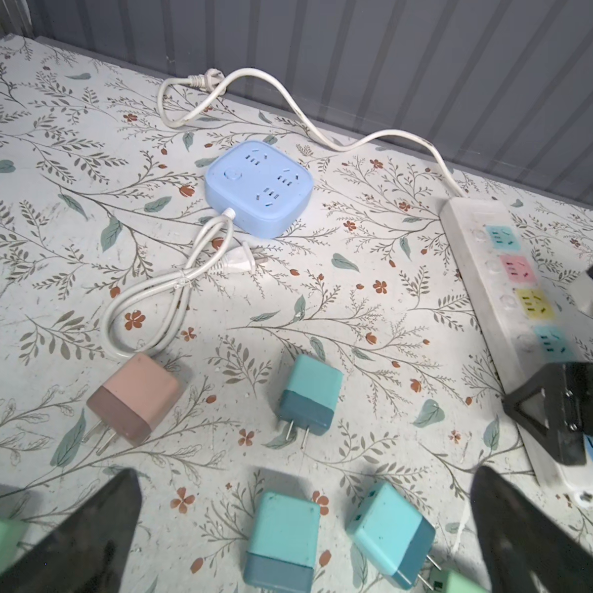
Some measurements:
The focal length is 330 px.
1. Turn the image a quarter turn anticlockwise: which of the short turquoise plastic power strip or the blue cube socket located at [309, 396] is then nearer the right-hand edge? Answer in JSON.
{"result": "the blue cube socket"}
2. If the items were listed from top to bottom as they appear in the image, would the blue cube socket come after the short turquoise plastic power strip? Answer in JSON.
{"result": "yes"}
